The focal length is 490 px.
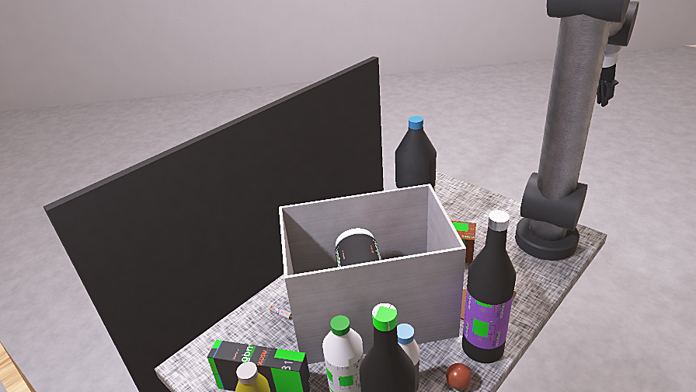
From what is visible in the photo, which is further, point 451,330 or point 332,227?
point 332,227

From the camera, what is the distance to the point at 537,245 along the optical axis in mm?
1081

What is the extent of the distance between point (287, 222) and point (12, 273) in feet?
6.893

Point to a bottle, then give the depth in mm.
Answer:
(489, 295), 790 mm

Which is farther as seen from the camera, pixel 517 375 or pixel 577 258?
pixel 517 375

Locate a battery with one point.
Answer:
(280,312)

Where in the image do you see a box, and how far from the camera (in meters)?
(268, 362), 0.812 meters

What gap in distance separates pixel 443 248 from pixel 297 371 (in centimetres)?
34.6

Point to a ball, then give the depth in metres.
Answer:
[458, 376], 0.824 metres

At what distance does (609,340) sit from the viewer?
1.833 m

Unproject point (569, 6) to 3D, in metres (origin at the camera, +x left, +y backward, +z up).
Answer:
(-0.351, -0.784, 0.300)

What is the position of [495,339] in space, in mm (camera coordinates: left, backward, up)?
(-253, -849, -246)

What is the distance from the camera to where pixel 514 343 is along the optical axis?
916 mm

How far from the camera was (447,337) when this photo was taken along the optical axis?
934 millimetres

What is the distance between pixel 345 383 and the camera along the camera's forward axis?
2.658 feet

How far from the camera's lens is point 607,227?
2357mm

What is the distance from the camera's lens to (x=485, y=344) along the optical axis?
85.7 cm

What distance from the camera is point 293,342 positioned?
95.5 cm

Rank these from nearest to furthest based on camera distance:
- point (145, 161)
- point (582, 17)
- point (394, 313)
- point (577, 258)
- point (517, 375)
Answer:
point (394, 313) → point (582, 17) → point (145, 161) → point (577, 258) → point (517, 375)

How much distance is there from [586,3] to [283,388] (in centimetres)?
78.8

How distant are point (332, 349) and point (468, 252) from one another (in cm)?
43.7
